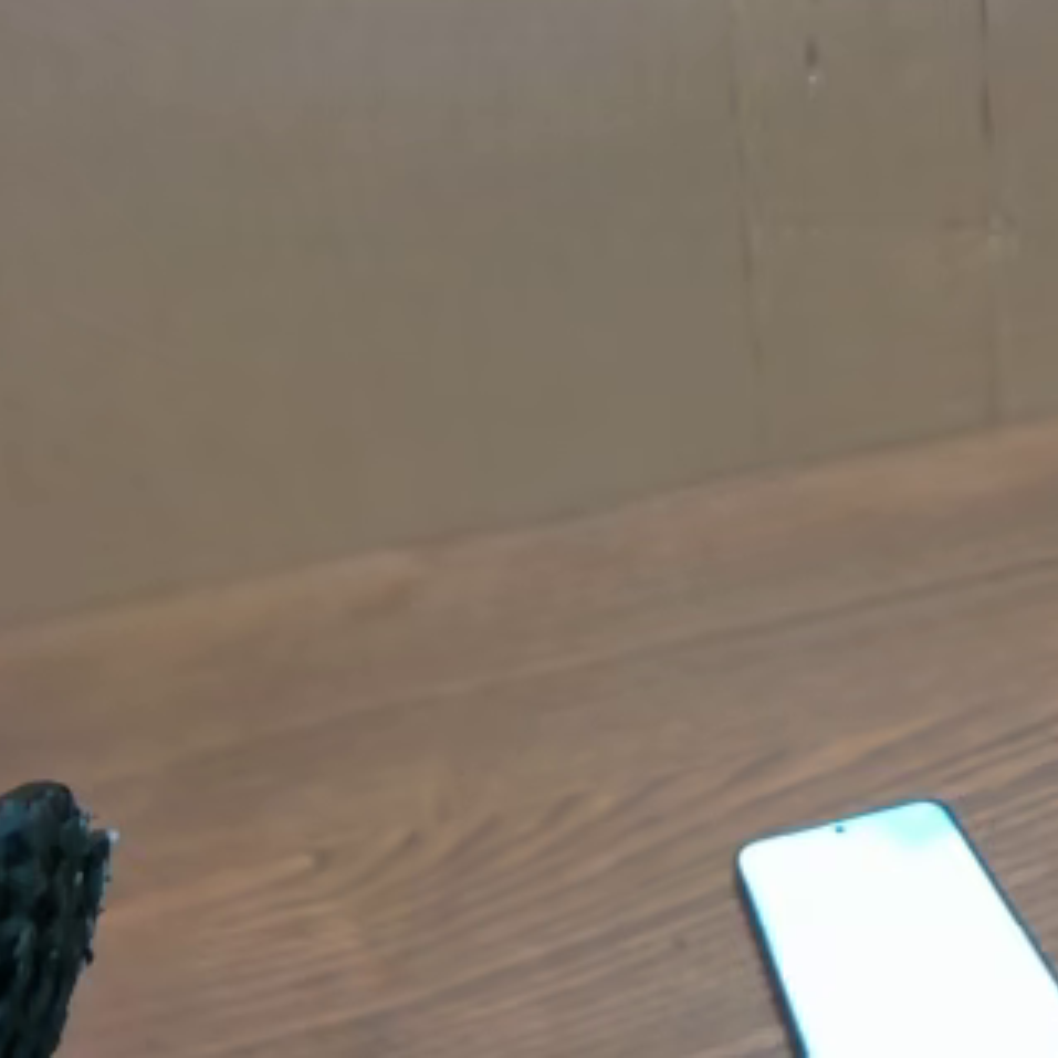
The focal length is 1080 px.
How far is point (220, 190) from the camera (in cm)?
56.2
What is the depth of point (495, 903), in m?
0.370
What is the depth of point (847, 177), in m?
0.605
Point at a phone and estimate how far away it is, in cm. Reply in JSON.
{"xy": [917, 976], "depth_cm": 30.6}
